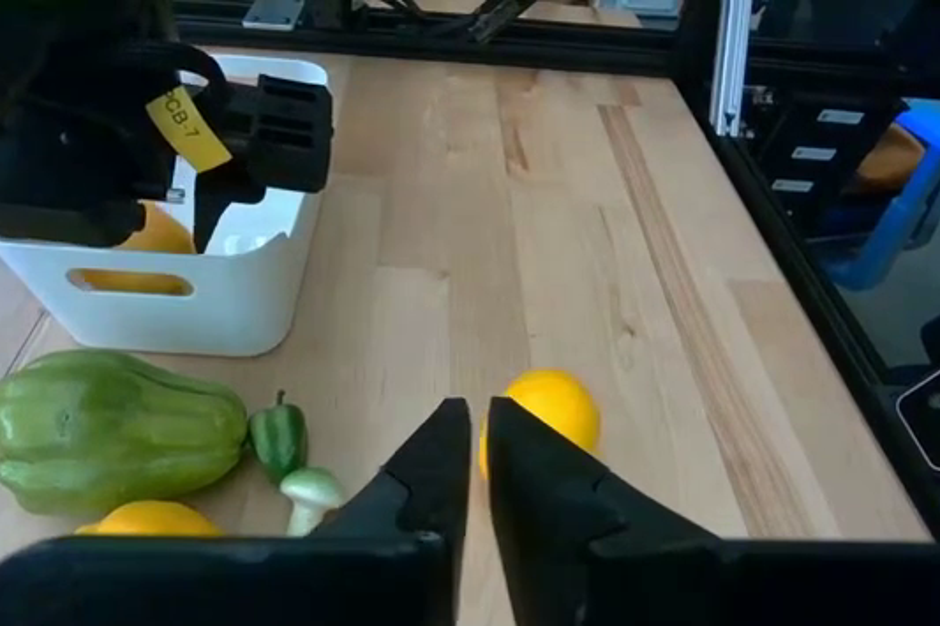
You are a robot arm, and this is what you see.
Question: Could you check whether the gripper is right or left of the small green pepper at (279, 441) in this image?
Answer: right

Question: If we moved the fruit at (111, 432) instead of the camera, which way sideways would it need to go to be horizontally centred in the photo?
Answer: right

